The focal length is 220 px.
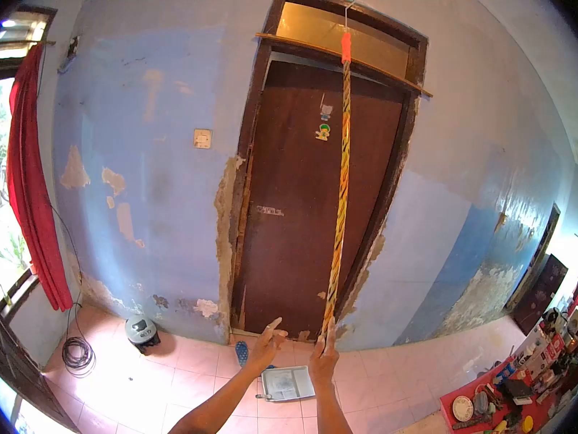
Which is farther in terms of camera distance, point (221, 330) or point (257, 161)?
point (221, 330)

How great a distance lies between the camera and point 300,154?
3.713 ft

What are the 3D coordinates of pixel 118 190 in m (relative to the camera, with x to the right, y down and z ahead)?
(-0.925, -0.147, 0.943)

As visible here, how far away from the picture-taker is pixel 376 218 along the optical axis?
1169 millimetres

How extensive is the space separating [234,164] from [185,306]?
0.971 meters

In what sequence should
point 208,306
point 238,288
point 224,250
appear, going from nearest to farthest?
point 224,250 < point 208,306 < point 238,288

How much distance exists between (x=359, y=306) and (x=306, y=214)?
29.10 inches

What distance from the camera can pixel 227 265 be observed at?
1.180 metres

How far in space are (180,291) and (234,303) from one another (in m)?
0.462

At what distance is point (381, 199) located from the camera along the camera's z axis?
1.132 meters

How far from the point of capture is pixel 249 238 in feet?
4.401

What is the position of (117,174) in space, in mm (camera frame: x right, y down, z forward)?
(-915, -229, 913)

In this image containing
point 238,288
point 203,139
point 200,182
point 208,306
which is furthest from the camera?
point 238,288

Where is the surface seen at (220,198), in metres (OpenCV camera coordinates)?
(-0.325, -0.090, 1.032)

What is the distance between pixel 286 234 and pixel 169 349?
1.205 m

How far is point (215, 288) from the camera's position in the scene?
1.244 m

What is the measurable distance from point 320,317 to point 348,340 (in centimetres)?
34.4

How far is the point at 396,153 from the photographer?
1036 mm

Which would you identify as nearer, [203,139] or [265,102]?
[203,139]

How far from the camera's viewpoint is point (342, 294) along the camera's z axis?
1.378 m

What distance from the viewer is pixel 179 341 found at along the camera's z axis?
134.7 centimetres

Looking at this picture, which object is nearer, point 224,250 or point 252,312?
point 224,250

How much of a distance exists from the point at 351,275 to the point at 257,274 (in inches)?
23.90
